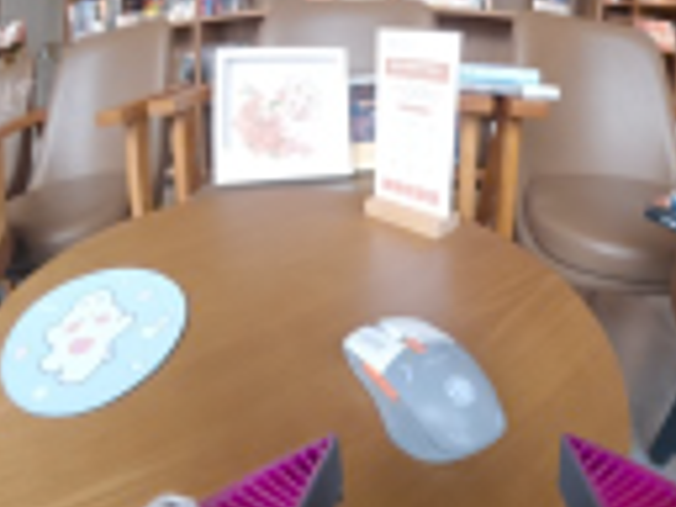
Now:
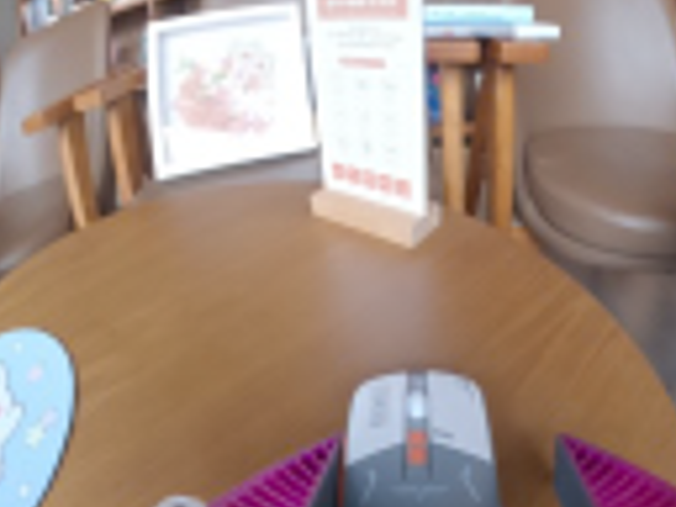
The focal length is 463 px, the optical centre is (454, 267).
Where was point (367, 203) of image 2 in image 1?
[406, 207]
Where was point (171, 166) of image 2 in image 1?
[228, 174]
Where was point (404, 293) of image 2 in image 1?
[431, 263]
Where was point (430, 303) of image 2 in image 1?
[448, 270]
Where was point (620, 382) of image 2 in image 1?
[571, 322]
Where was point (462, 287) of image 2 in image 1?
[470, 264]
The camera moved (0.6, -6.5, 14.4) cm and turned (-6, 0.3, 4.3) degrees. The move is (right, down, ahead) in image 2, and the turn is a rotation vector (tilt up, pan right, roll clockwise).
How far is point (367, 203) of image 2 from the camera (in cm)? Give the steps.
In image 1: (406, 207)
Lens distortion: small
Without the rotation = (406, 207) rotated by (6, -0.3, -4.3) degrees = (396, 161)
Disparity in y = 161 − 203 = -42 px
Pixels from centre = 161 − 267 = -106 px
Depth = (focal length × move down − pixels from centre × move ahead) ÷ disparity = (463 × (-6.5) − (-106) × 14.4) ÷ (-42) = (-3009.5 − (-1526.4)) ÷ (-42) = -1483.1 ÷ (-42) = 35.3 cm
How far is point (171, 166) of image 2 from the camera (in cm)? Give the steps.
In image 1: (228, 174)
Lens distortion: too large to triangulate
Depth ≈ 64.9 cm
